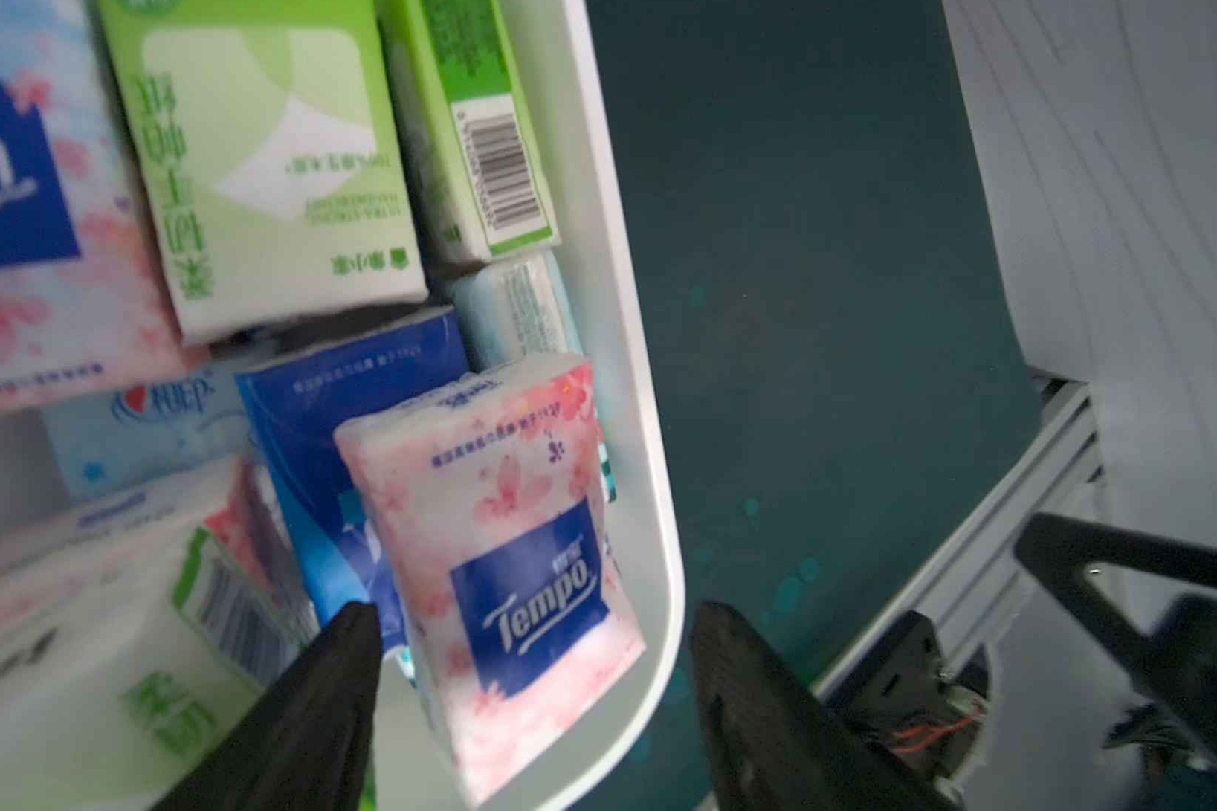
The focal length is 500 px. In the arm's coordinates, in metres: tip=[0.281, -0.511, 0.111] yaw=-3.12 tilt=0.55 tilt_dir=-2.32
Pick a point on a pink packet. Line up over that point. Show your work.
Pink packet: pixel (511, 505)
Where the gripper would land: (526, 615)
Offset right in the image: about -0.003 m
Offset up in the image: about 0.021 m
Image right, in the arm's axes = (cos(yaw), sin(yaw)) = (cos(-3.12), sin(-3.12)) = (-1.000, -0.022)
Image up, in the arm's axes = (-sin(yaw), cos(yaw)) = (0.022, -1.000)
Move = offset right * image right + offset up * image up = -0.003 * (-1.000, -0.022) + 0.021 * (0.022, -1.000) = (0.003, -0.021) m
Goal = tip + move = (0.281, -0.511) + (0.003, -0.021) = (0.284, -0.532) m
Length of the move = sqrt(0.003^2 + (-0.021)^2) = 0.021 m
Lined up before moving (within 0.02 m)? 0.021 >= 0.02, so no
